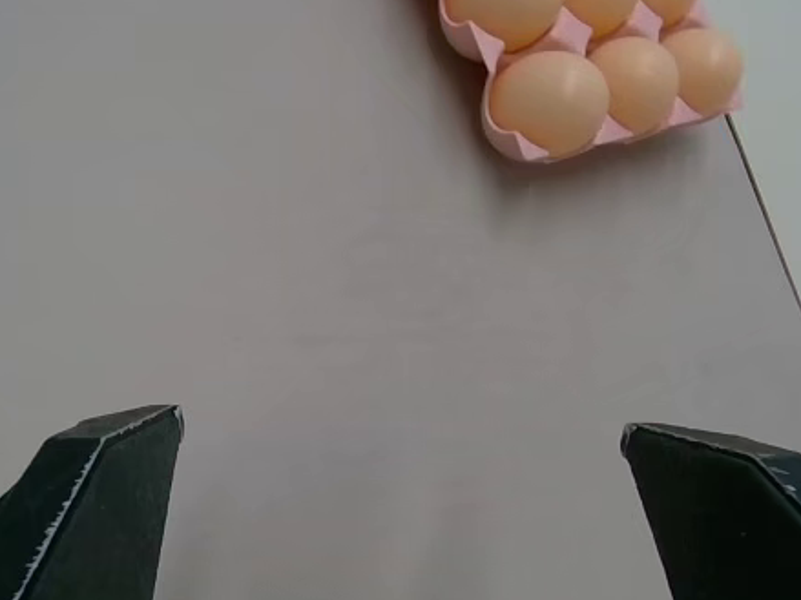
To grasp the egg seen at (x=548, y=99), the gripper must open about 4.3 centimeters.
